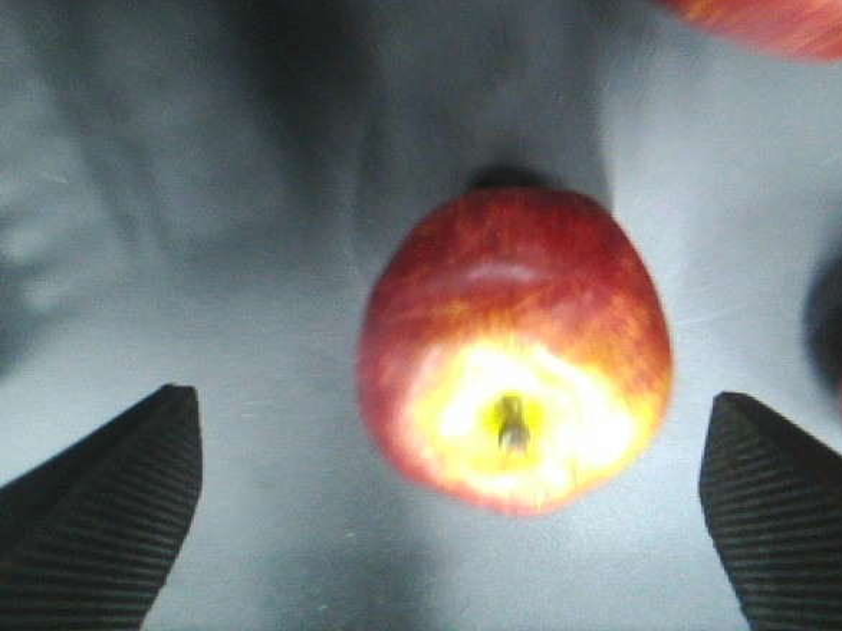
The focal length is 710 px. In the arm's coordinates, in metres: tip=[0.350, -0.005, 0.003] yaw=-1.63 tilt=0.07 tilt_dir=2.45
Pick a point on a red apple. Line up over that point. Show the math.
Red apple: at (515, 352)
Going straight down, the gripper lands at: (472, 354)
Error right in the picture ≈ 0.009 m
Error up in the picture ≈ 0.001 m
Picture right, in the arm's axes = (cos(yaw), sin(yaw)) = (cos(-1.63), sin(-1.63)) = (-0.059, -0.998)
Picture up, in the arm's axes = (-sin(yaw), cos(yaw)) = (0.998, -0.059)
Move = error right × picture right + error up × picture up = 0.009 × (-0.059, -0.998) + 0.001 × (0.998, -0.059) = (0.000, -0.009) m
Goal = tip + move = (0.350, -0.005) + (0.000, -0.009) = (0.350, -0.014) m
Distance to move = √(0.000² + (-0.009)²) = 0.009 m
Lined up before the move (within 0.02 m)? 0.009 < 0.02, so yes
